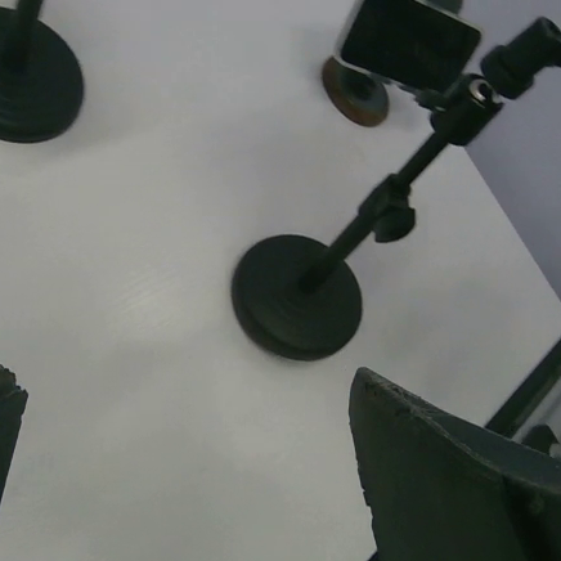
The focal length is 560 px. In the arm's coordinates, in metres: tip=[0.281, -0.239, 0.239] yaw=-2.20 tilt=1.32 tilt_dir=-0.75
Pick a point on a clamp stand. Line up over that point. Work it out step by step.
Clamp stand: pixel (295, 295)
Going straight down, the gripper lands at: (25, 473)
Gap right in the image ~ 0.190 m
Gap up in the image ~ 0.151 m
Image right, in the arm's axes = (cos(yaw), sin(yaw)) = (cos(-2.20), sin(-2.20)) = (-0.589, -0.808)
Image up, in the arm's axes = (-sin(yaw), cos(yaw)) = (0.808, -0.589)
Move = gap right * image right + gap up * image up = 0.190 * (-0.589, -0.808) + 0.151 * (0.808, -0.589) = (0.010, -0.242) m
New position = tip + move = (0.281, -0.239) + (0.010, -0.242) = (0.291, -0.481) m
Distance to move = sqrt(0.010**2 + (-0.242)**2) = 0.242 m
Lined up to begin with (within 0.02 m)? 0.242 >= 0.02, so no
